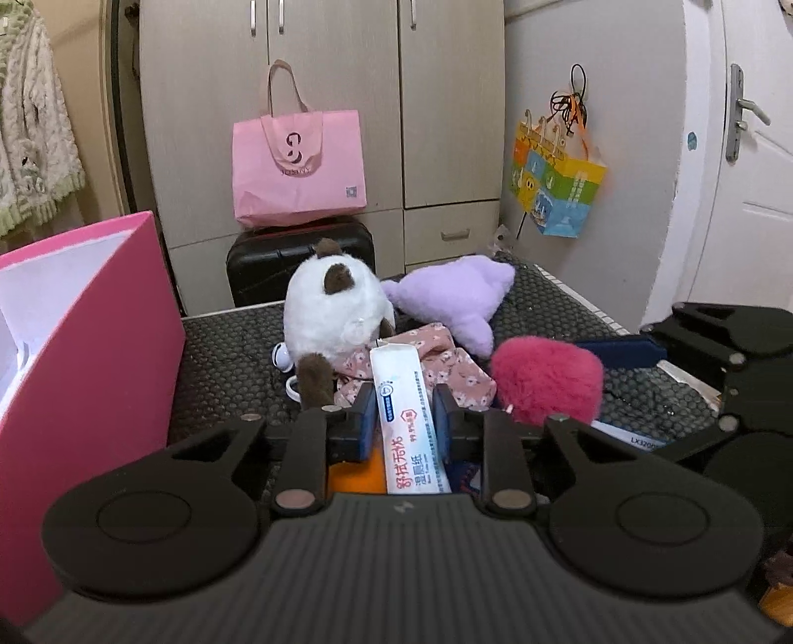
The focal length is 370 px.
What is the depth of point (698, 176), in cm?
51.2
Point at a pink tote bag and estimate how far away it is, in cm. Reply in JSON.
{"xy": [296, 166], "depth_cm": 79.7}
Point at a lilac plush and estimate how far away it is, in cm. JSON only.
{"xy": [461, 294], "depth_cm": 26.1}
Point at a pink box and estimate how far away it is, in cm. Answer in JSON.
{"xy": [89, 302], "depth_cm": 11.9}
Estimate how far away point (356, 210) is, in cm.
87.0
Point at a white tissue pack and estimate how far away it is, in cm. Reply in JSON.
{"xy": [414, 470], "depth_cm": 11.6}
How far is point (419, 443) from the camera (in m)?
0.12
